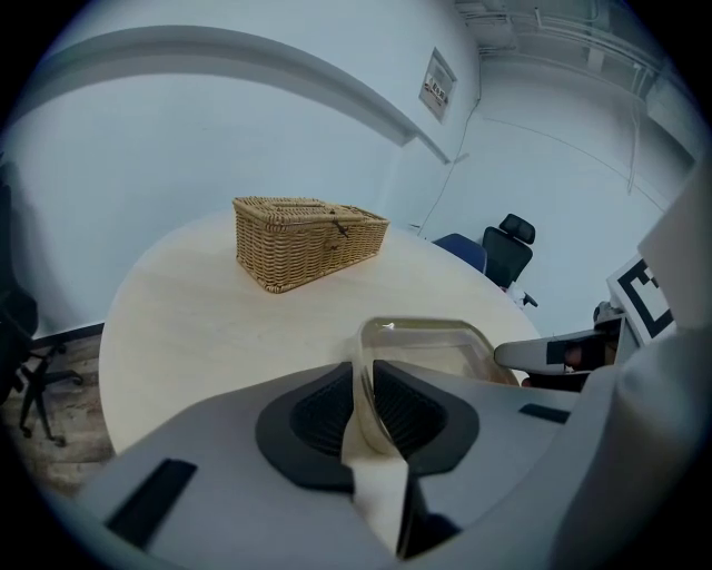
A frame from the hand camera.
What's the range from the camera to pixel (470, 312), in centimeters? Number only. 28.1
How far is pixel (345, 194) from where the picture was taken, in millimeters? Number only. 1097
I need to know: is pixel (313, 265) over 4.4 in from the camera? yes
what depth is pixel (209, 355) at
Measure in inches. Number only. 4.4
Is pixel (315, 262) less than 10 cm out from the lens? no
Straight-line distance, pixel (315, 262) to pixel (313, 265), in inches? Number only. 0.2
